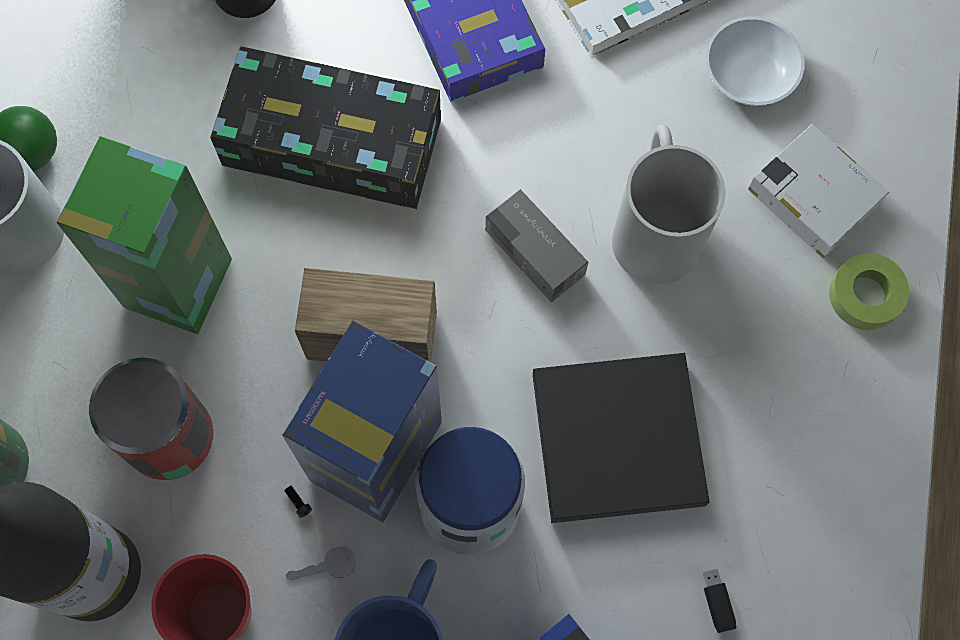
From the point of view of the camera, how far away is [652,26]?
120.9 cm

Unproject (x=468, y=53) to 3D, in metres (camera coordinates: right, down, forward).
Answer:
(-0.010, -0.233, 1.162)

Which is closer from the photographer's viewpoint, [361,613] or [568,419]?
[361,613]

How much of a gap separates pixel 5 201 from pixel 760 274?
25.71 inches

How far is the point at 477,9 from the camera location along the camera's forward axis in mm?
1175

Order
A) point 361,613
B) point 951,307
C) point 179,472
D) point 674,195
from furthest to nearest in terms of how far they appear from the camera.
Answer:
point 951,307 → point 674,195 → point 179,472 → point 361,613

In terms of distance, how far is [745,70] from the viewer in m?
1.193

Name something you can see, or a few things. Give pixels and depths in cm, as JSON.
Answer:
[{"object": "block", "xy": [367, 305], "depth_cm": 104.1}, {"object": "plug", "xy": [718, 602], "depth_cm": 104.5}]

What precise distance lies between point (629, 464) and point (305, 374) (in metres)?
0.278

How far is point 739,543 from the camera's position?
1.069 metres

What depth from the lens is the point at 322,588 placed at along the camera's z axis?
1.055 metres

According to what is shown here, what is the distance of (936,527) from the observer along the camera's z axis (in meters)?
1.804

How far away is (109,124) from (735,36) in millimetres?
563

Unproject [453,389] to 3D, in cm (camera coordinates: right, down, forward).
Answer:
(-2.2, 5.8, 110.6)

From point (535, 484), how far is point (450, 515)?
15.0cm

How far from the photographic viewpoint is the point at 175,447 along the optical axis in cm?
100.2

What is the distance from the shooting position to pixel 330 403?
3.026 ft

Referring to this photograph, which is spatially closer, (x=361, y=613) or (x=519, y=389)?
(x=361, y=613)
